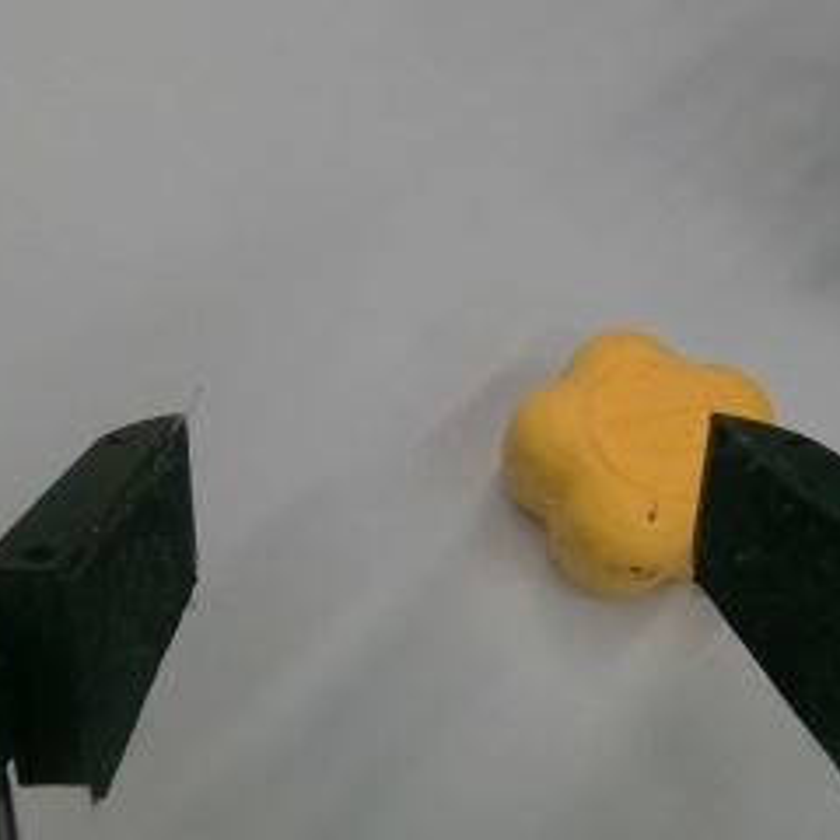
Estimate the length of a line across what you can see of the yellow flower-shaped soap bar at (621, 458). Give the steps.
Physical span ≈ 5.8 cm
Opposite edges: (564, 571), (674, 356)
Span in pixels = √((674 − 564)² + (571 − 356)²) = 242 px
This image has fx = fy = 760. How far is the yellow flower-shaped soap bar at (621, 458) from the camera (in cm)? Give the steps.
Distance from the camera = focal length × physical span / span in pixels = 760 × 5.8 / 242 = 18.2 cm
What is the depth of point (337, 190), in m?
0.257
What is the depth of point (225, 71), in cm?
29.2
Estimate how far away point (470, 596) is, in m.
0.182
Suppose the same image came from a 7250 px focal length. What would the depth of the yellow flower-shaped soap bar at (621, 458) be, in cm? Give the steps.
Distance from the camera = focal length × physical span / span in pixels = 7250 × 5.8 / 242 = 173.8 cm
